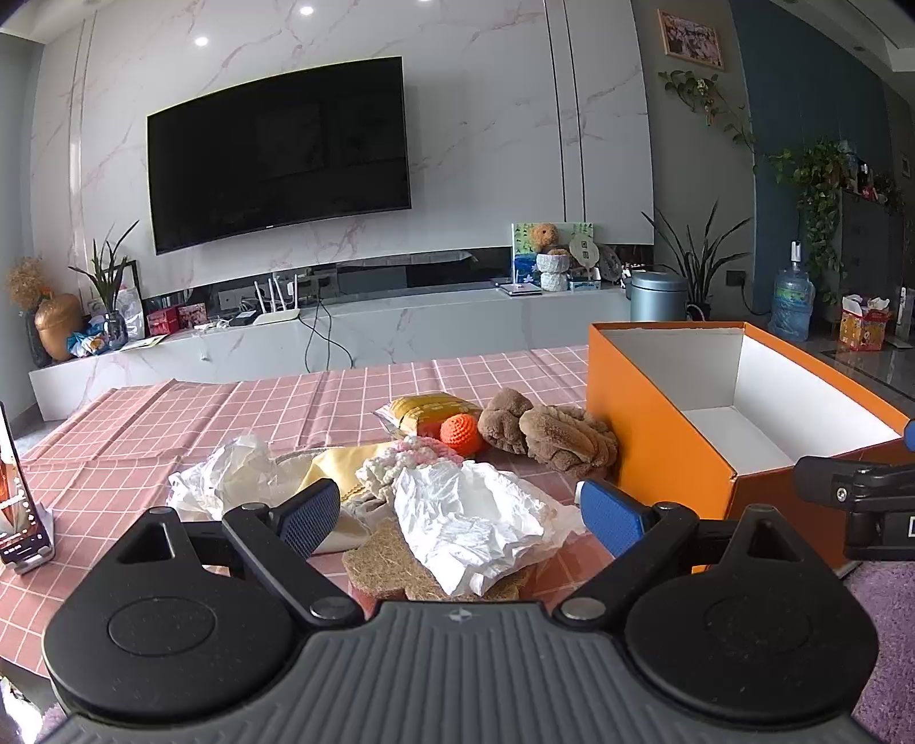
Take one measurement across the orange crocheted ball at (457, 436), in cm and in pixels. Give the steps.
Physical size ≈ 3.9 cm
Edges: (440, 440), (479, 432)
Apparent size = sqrt((479 - 440)^2 + (440 - 432)^2) = 40 px
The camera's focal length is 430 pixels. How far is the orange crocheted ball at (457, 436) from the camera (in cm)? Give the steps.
Distance from the camera = focal length * physical size / apparent size = 430 * 3.9 / 40 = 41.9 cm
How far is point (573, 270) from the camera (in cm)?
181.0
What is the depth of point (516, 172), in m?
1.744
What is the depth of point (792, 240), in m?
1.963
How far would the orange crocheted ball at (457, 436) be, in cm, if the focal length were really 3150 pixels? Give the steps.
Distance from the camera = focal length * physical size / apparent size = 3150 * 3.9 / 40 = 307.1 cm
